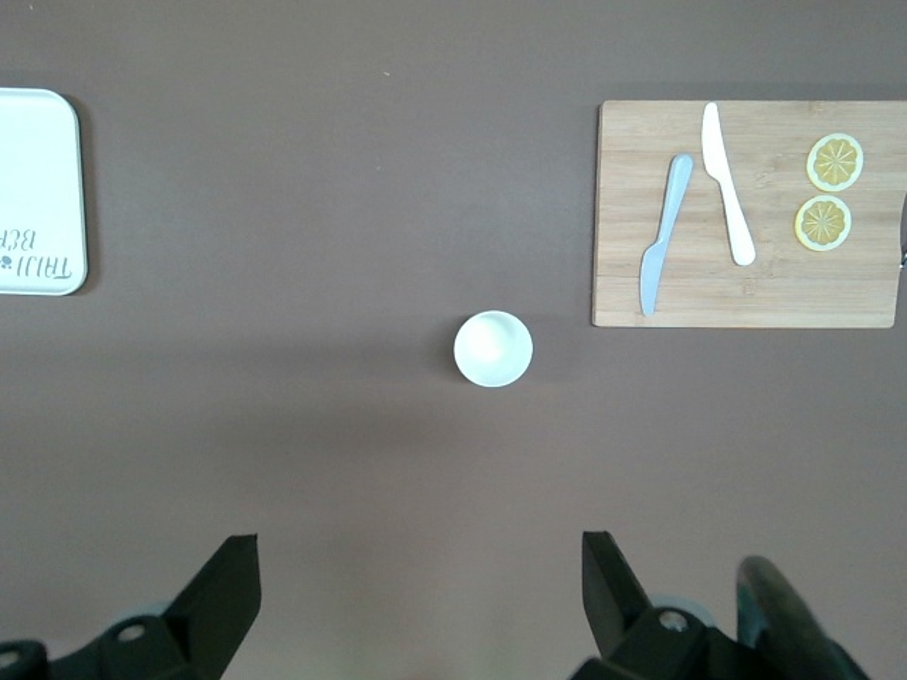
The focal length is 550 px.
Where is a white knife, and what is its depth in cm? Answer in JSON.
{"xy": [713, 142], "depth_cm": 57.6}
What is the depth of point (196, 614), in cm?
11.4
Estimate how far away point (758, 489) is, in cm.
64.1
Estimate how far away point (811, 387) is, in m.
0.623
